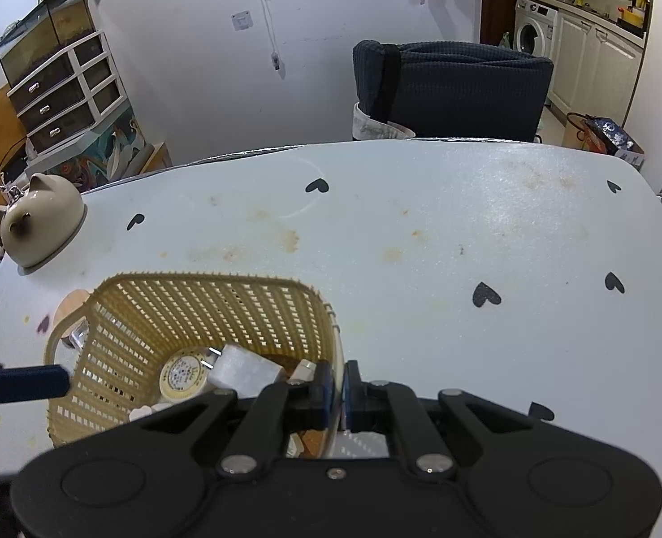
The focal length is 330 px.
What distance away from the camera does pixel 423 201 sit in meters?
0.35

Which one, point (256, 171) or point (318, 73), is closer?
point (256, 171)

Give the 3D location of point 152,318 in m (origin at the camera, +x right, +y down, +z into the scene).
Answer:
(-0.140, 0.037, 0.232)

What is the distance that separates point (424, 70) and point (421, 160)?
22.0 centimetres

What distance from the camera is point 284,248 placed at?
33.3 centimetres

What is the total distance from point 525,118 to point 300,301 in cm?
60.0

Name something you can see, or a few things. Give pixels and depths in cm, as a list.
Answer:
- dark chair [453, 91]: 49.7 cm
- cream woven basket [189, 306]: 21.4 cm
- round tin [182, 375]: 23.5 cm
- white plug adapter [245, 369]: 21.7 cm

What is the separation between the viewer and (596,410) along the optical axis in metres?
0.19

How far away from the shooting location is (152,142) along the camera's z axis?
1.05 metres

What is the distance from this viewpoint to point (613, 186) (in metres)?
0.34

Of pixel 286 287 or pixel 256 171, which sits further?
pixel 256 171

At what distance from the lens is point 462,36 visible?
2.449 ft

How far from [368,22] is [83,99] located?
844mm

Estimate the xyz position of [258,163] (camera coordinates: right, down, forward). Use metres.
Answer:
(-0.099, -0.145, 0.434)

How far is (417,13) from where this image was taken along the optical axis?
0.71 m

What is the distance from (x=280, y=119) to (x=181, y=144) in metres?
0.38

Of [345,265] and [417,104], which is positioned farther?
[417,104]

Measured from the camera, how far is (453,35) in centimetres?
74.7
